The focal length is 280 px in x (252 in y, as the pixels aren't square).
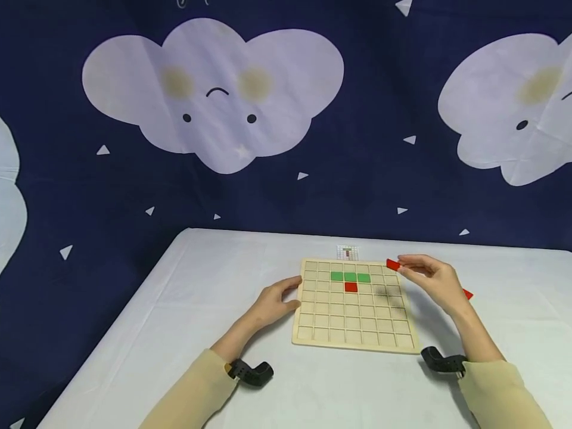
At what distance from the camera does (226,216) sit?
74.4 centimetres

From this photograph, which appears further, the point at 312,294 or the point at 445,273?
the point at 312,294

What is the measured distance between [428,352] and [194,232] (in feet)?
1.987

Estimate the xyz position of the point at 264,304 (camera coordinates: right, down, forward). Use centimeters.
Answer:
(-3.8, 17.7, 49.7)

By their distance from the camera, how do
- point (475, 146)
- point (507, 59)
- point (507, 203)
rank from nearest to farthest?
1. point (507, 59)
2. point (475, 146)
3. point (507, 203)

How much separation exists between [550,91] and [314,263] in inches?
21.53

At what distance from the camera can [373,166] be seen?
1.942 feet

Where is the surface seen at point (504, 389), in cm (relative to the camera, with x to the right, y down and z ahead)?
(27.7, 24.6, 34.6)

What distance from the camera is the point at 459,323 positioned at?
0.411m

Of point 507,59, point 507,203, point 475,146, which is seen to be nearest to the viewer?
point 507,59

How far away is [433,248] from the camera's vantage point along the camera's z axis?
2.312 ft

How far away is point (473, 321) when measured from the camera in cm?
40.2

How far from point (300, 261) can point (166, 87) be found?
47.3 centimetres

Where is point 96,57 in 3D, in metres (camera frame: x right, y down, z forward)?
(-0.312, -0.286, 0.472)

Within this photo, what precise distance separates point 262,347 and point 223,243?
31.8 cm

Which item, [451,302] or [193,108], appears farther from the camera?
[193,108]

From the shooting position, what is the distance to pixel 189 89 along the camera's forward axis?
0.516 metres

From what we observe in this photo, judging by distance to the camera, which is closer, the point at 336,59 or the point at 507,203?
the point at 336,59

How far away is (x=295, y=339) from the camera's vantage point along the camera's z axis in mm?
500

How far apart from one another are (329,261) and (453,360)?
0.310 m

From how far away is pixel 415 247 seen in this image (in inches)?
28.04

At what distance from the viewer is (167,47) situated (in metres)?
0.472

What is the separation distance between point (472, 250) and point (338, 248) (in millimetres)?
340
